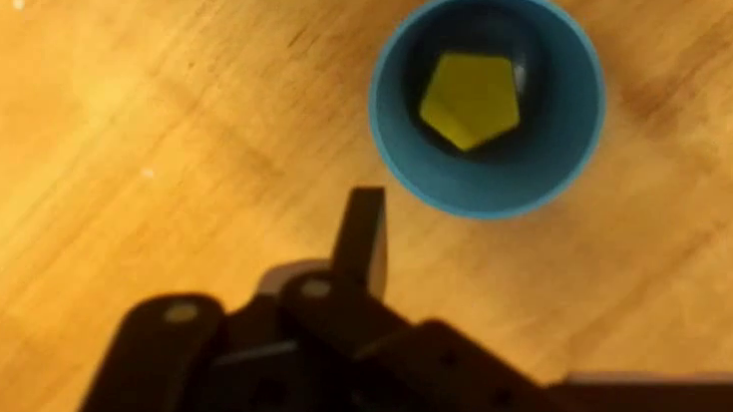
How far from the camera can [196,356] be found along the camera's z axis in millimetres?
102

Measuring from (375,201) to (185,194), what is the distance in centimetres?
21.4

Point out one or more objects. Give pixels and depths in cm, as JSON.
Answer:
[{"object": "cup", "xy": [557, 131], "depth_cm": 26.4}, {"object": "yellow block", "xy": [472, 100], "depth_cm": 29.3}]

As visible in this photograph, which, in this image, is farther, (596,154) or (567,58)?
(596,154)

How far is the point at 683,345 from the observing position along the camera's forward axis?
1.108 feet

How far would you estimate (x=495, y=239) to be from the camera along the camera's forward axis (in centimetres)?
33.2

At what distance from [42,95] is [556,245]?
0.776ft

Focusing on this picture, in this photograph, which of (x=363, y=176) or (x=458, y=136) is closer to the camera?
(x=458, y=136)

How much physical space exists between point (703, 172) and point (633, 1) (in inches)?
3.26

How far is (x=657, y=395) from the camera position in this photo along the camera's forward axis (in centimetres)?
9.1

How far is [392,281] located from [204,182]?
9.6cm

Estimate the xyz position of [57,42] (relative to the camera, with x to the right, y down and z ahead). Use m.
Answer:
(-0.131, -0.070, 0.328)

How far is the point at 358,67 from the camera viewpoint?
31.5 centimetres

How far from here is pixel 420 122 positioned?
0.306 meters

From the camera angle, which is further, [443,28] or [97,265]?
[97,265]

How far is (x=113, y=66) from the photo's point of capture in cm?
32.8

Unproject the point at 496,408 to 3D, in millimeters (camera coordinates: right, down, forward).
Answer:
(15, 22, 82)

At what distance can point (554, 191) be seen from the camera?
0.740ft
